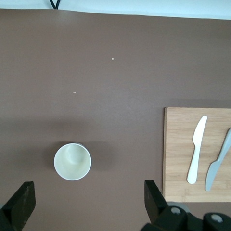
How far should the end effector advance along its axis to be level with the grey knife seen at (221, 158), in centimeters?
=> 28.9 centimeters
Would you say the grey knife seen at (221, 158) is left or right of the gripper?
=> Right
